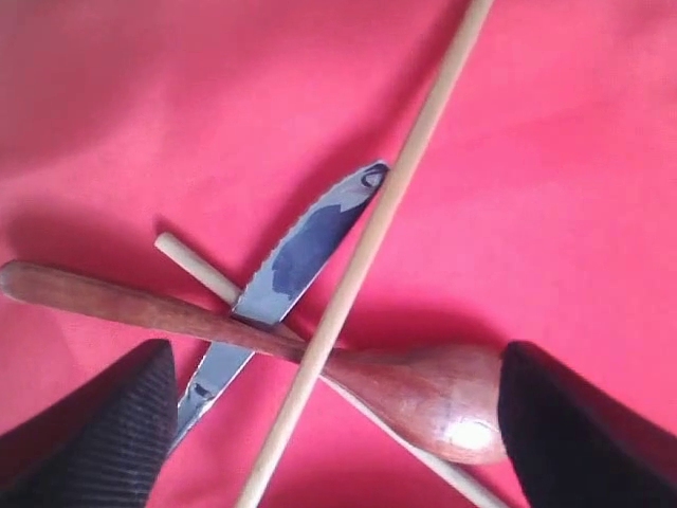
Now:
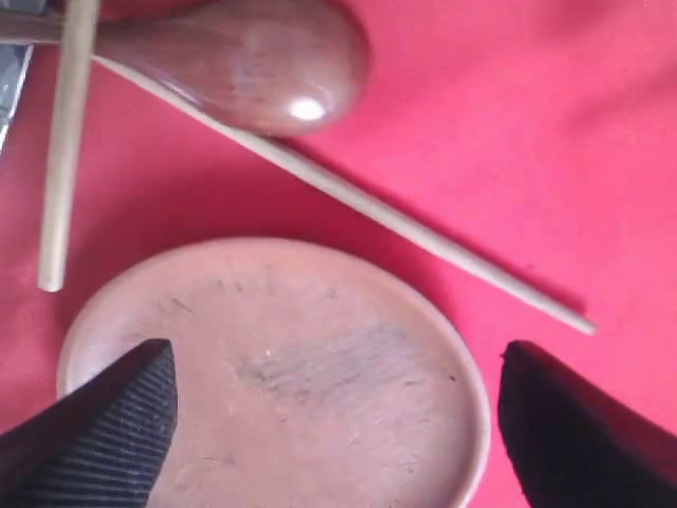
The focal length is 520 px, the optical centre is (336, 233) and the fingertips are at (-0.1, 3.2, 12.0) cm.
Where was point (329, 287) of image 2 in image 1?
out of view
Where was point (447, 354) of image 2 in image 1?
out of view
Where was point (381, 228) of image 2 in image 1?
out of view
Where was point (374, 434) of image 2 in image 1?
out of view
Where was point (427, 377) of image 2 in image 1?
out of view
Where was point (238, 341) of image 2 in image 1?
out of view
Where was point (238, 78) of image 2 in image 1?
[439, 420]
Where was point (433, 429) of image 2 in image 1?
out of view
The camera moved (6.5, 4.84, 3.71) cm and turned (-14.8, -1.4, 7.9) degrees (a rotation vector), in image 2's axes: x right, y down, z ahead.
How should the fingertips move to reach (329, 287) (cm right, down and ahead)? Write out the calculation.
Match in image 1: out of view, so can't triangulate
Estimated depth ≈ 16.2 cm
Right of the camera = (x − centre x) × depth / focal length = (329 − 336) × 16.2 / 520 = -0.2 cm
Down from the camera = (y − centre y) × depth / focal length = (287 − 233) × 16.2 / 520 = 1.7 cm
From the fingertips = (right, down, depth) − fingertips = (-0.2, 1.7, 16.2) − (-0.1, 3.2, 12.0) = (-0.1, -1.5, 4.2) cm
Would the fingertips close on that exact spot? no
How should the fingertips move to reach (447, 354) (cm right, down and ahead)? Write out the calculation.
Match in image 1: out of view, so can't triangulate
Estimated depth ≈ 16.5 cm
Right of the camera = (x − centre x) × depth / focal length = (447 − 336) × 16.5 / 520 = 3.5 cm
Down from the camera = (y − centre y) × depth / focal length = (354 − 233) × 16.5 / 520 = 3.8 cm
From the fingertips = (right, down, depth) − fingertips = (3.5, 3.8, 16.5) − (-0.1, 3.2, 12.0) = (3.6, 0.6, 4.5) cm
Would the fingertips close on that exact spot? no
